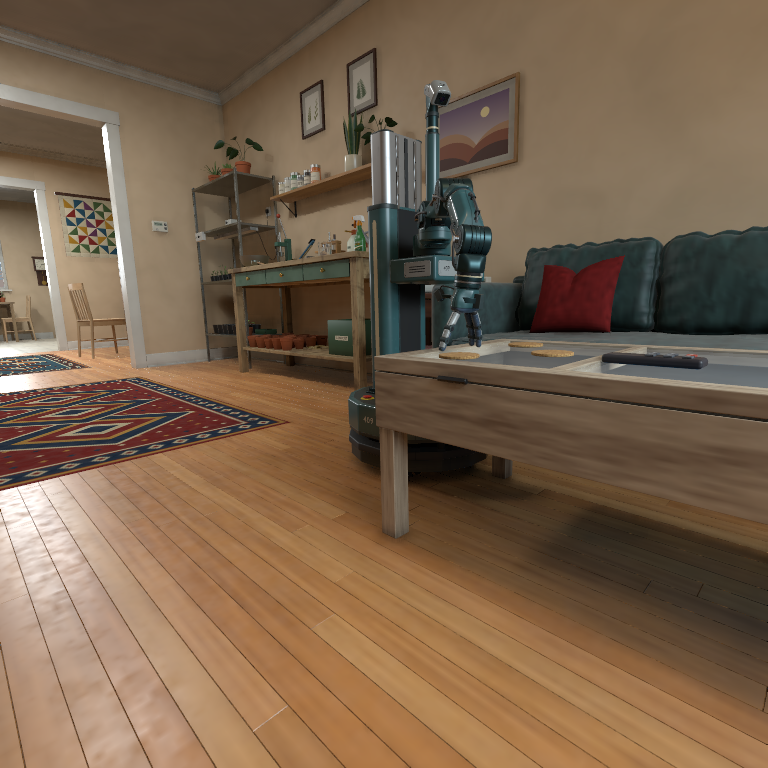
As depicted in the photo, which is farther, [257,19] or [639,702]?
[257,19]

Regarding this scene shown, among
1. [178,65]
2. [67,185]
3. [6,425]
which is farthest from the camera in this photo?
[67,185]

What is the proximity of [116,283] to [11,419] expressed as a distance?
521.2 cm

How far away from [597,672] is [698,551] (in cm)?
50.5

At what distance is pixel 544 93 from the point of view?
234.9 centimetres

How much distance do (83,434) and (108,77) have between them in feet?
11.846

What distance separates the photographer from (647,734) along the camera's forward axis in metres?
0.598

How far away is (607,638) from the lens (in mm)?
768

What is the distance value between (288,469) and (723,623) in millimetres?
1237

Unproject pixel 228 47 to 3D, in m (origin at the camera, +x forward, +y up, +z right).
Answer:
(3.753, 2.810, -1.299)

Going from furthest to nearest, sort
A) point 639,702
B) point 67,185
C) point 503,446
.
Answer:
point 67,185, point 503,446, point 639,702

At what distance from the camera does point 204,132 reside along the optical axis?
4.564 meters

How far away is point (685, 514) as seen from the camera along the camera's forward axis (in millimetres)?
1195

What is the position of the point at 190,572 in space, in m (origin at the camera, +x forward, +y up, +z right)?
(0.988, -0.414, -0.425)

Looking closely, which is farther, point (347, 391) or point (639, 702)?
point (347, 391)

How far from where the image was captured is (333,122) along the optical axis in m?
3.510

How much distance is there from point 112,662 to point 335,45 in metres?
3.995

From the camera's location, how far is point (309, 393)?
2.940m

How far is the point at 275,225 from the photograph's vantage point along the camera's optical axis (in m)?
4.183

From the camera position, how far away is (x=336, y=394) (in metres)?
2.886

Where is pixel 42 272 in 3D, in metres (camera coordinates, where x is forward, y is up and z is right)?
(9.199, 2.282, -6.990)

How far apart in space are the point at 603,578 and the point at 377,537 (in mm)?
507

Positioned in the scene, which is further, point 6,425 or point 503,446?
point 6,425
